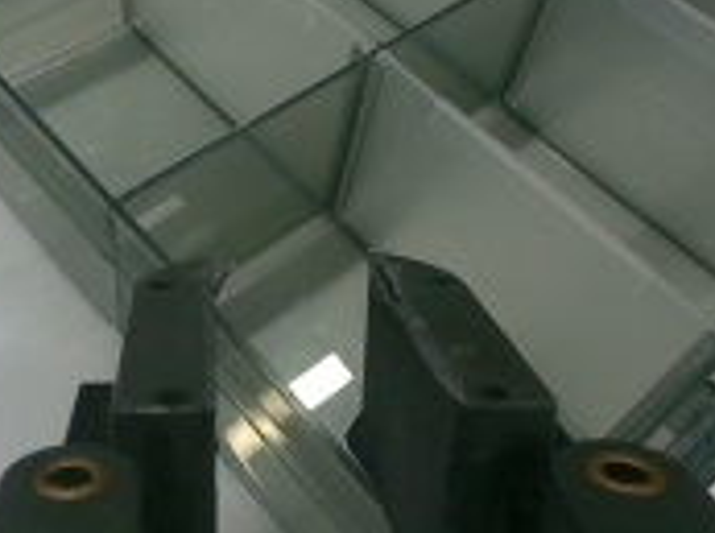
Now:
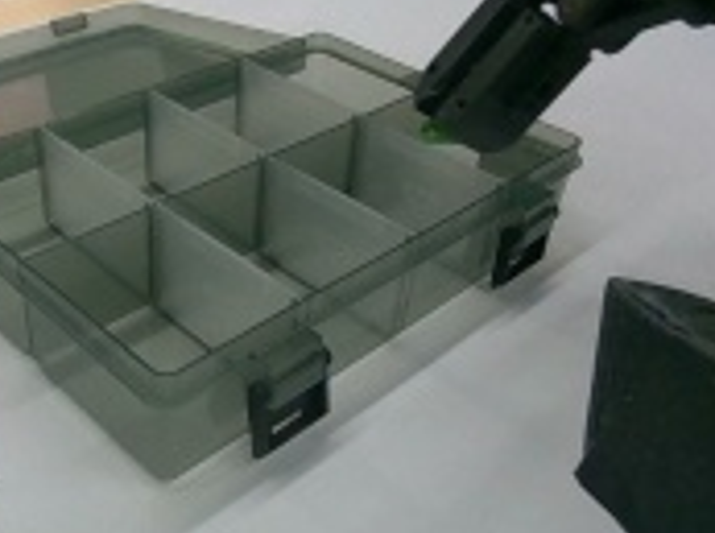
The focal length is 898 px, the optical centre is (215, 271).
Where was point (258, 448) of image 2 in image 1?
out of view
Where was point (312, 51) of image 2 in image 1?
out of view
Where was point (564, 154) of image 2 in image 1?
out of view
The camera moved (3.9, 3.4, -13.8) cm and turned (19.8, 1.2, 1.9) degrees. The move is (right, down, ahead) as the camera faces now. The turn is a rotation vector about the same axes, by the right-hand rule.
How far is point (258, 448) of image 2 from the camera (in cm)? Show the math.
Same point in image 1: out of view, so can't triangulate
Depth ≈ 23.9 cm
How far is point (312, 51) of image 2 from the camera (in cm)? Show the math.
Same point in image 1: out of view, so can't triangulate
Depth ≈ 38.5 cm
